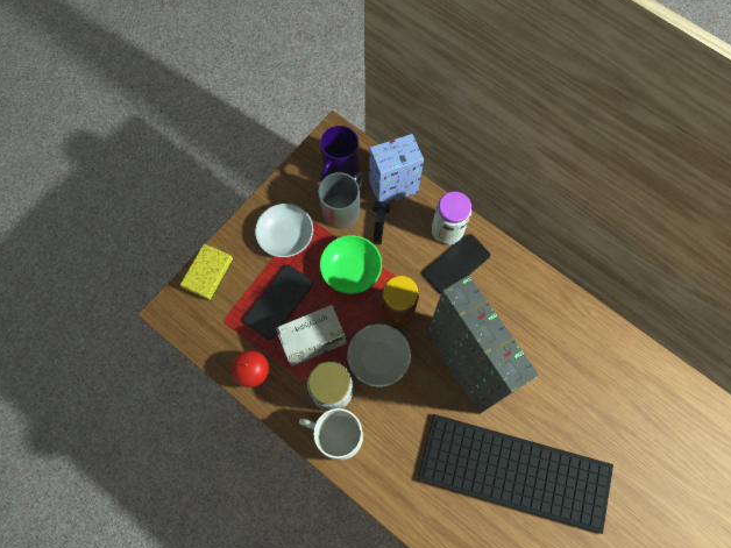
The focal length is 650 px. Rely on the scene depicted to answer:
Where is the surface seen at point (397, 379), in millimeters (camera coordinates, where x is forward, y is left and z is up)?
(1270, -63, -208)

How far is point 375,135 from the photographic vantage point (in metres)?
1.782

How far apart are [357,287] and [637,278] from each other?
0.638 metres

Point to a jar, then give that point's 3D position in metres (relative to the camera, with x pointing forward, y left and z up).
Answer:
(399, 300), at (1.218, -0.065, -0.050)

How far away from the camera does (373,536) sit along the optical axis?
1.856 metres

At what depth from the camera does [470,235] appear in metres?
1.398

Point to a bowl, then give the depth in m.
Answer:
(350, 264), 1.382 m

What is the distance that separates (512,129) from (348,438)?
70.7 centimetres

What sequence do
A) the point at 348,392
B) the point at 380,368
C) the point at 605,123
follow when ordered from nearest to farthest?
the point at 605,123 < the point at 348,392 < the point at 380,368

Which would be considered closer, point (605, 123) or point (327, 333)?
point (605, 123)

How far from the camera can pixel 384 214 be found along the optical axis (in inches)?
55.08

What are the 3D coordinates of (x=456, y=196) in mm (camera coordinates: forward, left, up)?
(1292, -183, 156)

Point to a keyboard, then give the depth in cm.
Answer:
[517,472], 123.7 cm

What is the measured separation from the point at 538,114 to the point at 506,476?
695mm

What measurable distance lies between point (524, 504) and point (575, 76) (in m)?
0.781

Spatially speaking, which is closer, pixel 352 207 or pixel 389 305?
pixel 389 305

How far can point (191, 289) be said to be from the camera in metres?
1.341

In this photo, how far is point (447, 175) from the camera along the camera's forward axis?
66.10 inches

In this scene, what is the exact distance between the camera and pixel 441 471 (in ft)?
4.063

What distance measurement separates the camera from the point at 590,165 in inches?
49.11
